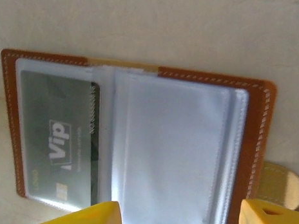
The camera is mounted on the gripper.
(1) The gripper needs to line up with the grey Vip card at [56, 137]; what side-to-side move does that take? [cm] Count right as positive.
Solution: -7.4
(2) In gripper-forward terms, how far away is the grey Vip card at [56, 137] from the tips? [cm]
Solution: 6.5
